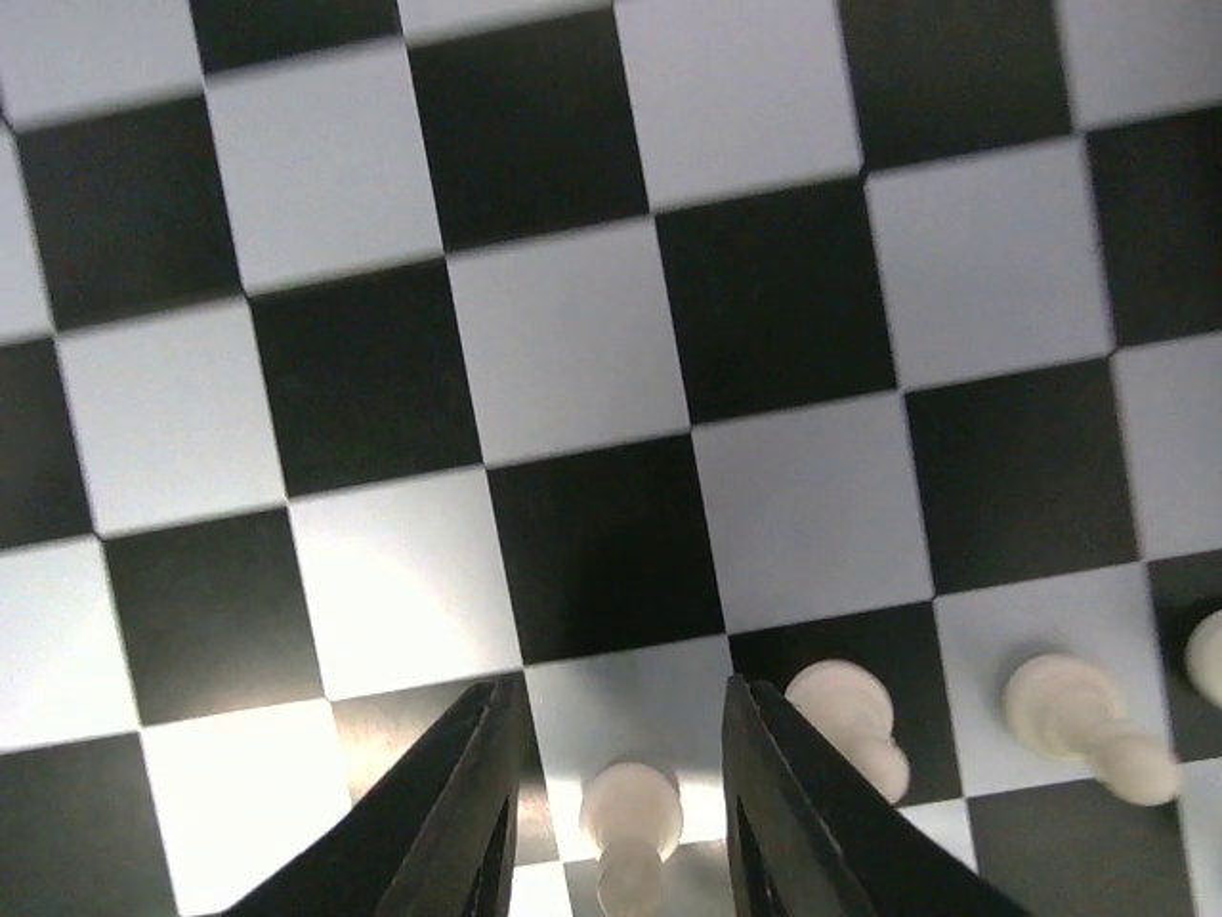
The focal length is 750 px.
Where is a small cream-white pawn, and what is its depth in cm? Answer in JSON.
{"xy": [1062, 705], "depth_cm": 10.3}
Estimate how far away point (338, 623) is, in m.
0.12
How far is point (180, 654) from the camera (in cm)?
11.7
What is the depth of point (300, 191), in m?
0.11
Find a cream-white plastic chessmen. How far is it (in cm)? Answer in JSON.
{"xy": [631, 816], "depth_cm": 10.6}
